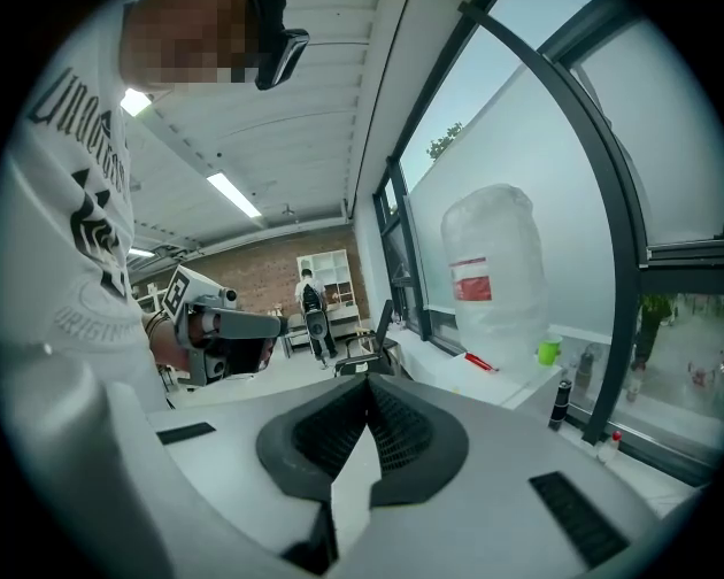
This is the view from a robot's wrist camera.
Question: Say which is more distant from the camera: the spot at pixel 302,251 or the spot at pixel 266,180.
Answer: The spot at pixel 302,251.

Question: Say which is more distant from the camera: the spot at pixel 449,325 or the spot at pixel 306,223.
Answer: The spot at pixel 306,223.

Question: the depth at the spot at pixel 330,350 in metres?
Answer: Roughly 2.93 m.

Question: What is the direct line distance between the spot at pixel 266,180 and the spot at pixel 330,350 in metres?
Answer: Roughly 2.89 m.

Question: i need the depth for the spot at pixel 263,195
In metres, please.
Answer: Roughly 2.41 m.

Question: Estimate, in the real 3D scene, the distance from the spot at pixel 302,251 to the spot at pixel 374,287. In metres, please.
Answer: Roughly 1.79 m.

Question: Guess how far the spot at pixel 374,287 is from the lens. In metres, please.
Answer: Roughly 2.85 m.

